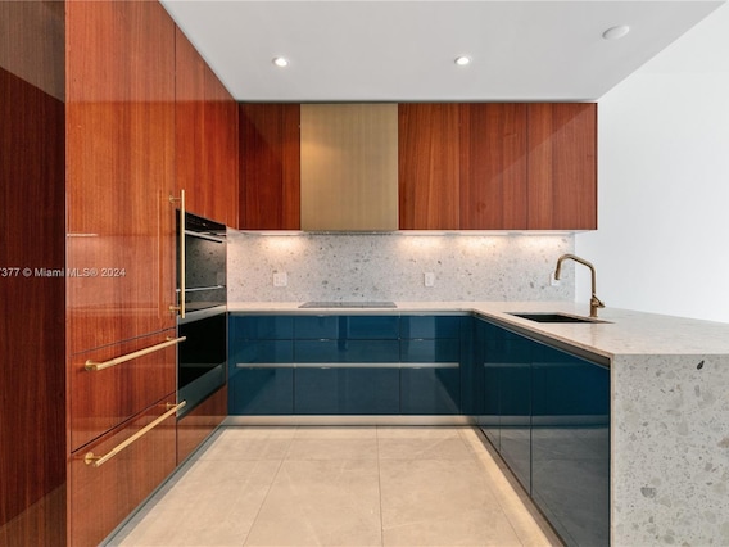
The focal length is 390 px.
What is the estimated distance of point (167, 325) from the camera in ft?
6.50

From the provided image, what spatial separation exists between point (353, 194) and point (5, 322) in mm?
2179

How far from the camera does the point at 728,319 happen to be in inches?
133

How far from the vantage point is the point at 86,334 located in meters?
1.42

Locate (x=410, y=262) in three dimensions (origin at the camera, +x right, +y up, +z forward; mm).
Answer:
(400, 95, 3366)

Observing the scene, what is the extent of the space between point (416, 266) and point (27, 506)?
107 inches

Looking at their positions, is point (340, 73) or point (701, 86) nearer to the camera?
point (340, 73)

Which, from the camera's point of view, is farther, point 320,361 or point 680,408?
point 320,361

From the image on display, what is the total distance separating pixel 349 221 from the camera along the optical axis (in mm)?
3032

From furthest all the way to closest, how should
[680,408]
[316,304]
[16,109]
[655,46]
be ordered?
1. [316,304]
2. [655,46]
3. [16,109]
4. [680,408]

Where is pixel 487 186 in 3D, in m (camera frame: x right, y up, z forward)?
(0.97, 0.68, 3.03)

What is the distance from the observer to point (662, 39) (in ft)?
7.12

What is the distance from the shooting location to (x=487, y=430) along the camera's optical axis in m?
2.49

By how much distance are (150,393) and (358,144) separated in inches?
85.9

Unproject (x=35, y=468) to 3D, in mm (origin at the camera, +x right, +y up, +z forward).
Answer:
(-1128, -667, 1350)

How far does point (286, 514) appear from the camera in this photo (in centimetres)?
182

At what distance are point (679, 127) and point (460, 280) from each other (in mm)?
2301

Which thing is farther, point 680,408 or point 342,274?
point 342,274

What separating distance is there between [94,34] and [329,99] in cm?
175

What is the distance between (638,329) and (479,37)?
1.73m

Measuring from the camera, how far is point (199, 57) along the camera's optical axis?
237 cm

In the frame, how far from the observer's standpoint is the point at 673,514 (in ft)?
3.61

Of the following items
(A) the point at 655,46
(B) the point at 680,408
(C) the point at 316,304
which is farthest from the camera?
(C) the point at 316,304
